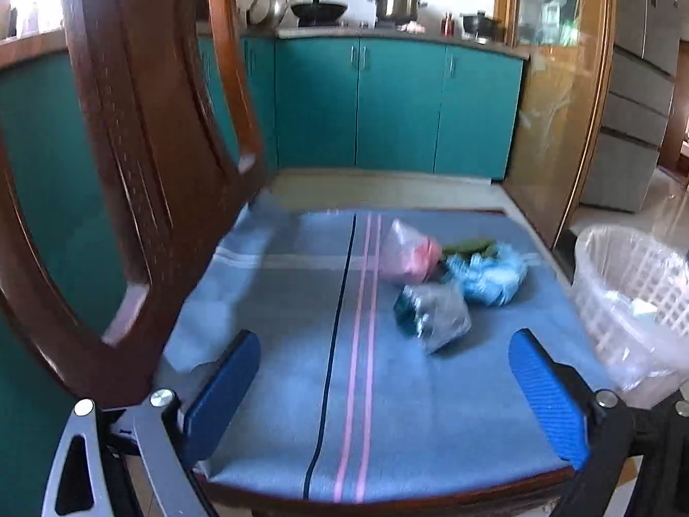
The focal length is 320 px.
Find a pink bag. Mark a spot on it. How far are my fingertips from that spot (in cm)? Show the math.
Where the fingertips would meet: at (382, 328), depth ≈ 13.1 cm
Pink bag: at (411, 254), depth ≈ 30.1 cm
Forward = object depth − fingertip depth = 30.1 − 13.1 = 17.0 cm
Right of the fingertips ≈ 2.7 cm
Down from the fingertips ≈ -2.7 cm
Distance = √(forward² + right² + down²) = √(17.0² + 2.7² + (-2.7)²) = 17.4 cm
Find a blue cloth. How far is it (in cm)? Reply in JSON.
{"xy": [491, 282], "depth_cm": 30.7}
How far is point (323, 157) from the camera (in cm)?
160.1
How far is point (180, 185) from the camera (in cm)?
23.9
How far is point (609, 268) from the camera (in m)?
0.41
